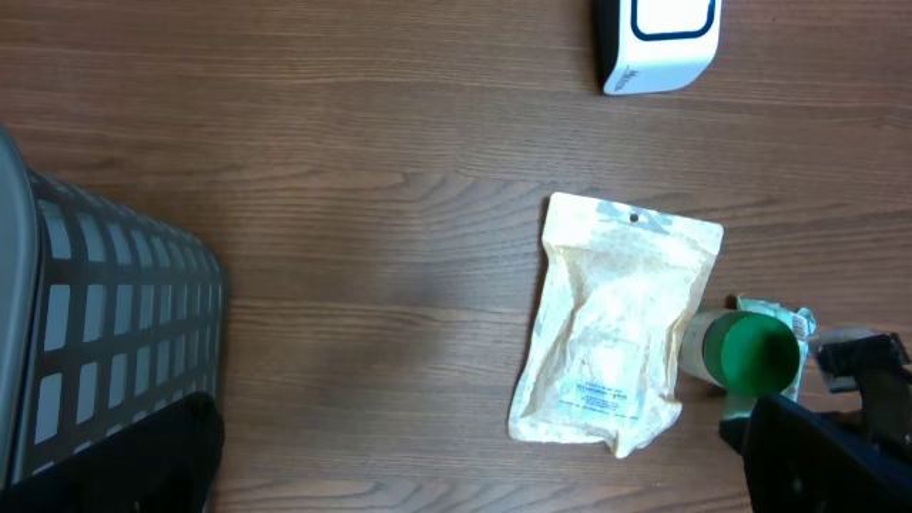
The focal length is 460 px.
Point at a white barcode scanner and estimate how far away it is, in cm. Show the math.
Pixel: (657, 33)
Edge pixels: (599, 47), (716, 47)
Span in pixels = 716 − 599 = 117 px
Physical span ≈ 9.7 cm
Depth = focal length × physical span / span in pixels = 460 × 9.7 / 117 = 38.1 cm
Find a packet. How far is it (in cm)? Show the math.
Pixel: (631, 255)
Edge pixels: (594, 442), (637, 208)
Span in pixels = √((637 − 594)² + (442 − 208)²) = 238 px
Physical span ≈ 21.7 cm
Depth = focal length × physical span / span in pixels = 460 × 21.7 / 238 = 41.9 cm
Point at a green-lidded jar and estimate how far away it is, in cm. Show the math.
Pixel: (738, 344)
Edge pixels: (732, 389), (751, 313)
Span in pixels = √((751 − 732)² + (389 − 313)²) = 78 px
Physical span ≈ 6.2 cm
Depth = focal length × physical span / span in pixels = 460 × 6.2 / 78 = 36.6 cm
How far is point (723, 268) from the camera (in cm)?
44.9
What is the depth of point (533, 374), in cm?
42.4
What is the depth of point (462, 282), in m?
0.431
